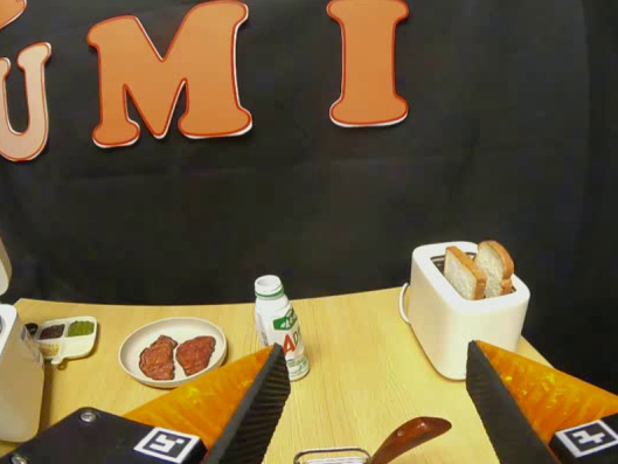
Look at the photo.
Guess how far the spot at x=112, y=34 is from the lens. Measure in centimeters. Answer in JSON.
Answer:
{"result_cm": 61.5}
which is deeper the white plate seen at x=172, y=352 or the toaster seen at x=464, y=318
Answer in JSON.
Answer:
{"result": "white plate"}
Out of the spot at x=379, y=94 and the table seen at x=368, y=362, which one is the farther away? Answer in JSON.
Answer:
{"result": "spot at x=379, y=94"}
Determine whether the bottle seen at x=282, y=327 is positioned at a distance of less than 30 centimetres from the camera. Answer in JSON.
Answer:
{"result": false}
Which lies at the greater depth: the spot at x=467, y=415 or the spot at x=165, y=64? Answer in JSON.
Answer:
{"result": "spot at x=165, y=64"}
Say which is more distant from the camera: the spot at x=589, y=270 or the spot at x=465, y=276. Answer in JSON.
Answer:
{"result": "spot at x=589, y=270"}
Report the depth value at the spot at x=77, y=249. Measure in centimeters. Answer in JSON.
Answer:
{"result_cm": 81.0}
